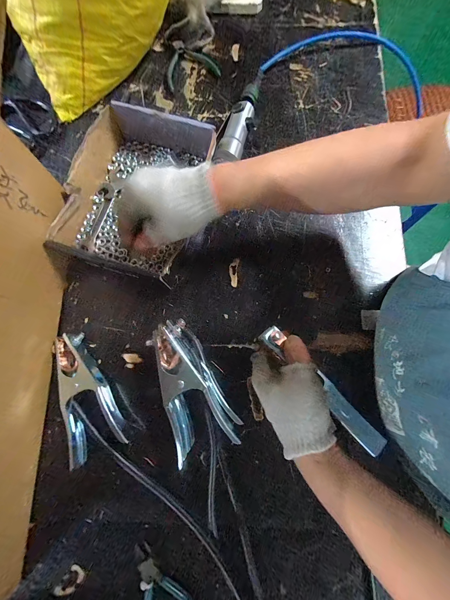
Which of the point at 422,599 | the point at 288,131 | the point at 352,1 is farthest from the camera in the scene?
the point at 352,1

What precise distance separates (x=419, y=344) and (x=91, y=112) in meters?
0.616

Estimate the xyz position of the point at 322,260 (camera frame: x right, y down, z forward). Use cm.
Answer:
(15.5, -6.3, 40.0)

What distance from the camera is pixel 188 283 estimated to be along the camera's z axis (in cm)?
38.6

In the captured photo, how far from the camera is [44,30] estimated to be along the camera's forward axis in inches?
14.85

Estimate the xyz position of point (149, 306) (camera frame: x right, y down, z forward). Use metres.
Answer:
(-0.113, 0.009, 0.379)

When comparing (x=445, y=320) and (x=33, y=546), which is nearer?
(x=445, y=320)

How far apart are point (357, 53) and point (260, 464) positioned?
0.734 metres

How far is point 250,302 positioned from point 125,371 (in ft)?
0.679

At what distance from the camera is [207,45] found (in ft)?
1.602

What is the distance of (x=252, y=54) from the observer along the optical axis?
493 mm

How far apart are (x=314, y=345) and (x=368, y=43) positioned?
587mm

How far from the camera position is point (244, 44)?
495 mm

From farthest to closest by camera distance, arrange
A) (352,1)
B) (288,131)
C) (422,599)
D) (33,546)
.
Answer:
(352,1) > (288,131) > (33,546) > (422,599)

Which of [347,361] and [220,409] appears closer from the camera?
[220,409]

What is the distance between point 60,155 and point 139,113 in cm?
16.4

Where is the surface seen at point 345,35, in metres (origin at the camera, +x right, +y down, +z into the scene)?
(0.231, -0.506, 0.480)

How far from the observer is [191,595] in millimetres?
299

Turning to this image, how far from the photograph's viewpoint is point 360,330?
0.369 metres

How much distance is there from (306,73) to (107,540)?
0.802 metres

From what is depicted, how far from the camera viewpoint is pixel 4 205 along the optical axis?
27.4 centimetres

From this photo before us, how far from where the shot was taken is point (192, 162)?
1.408ft

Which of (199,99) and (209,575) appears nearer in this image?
(209,575)
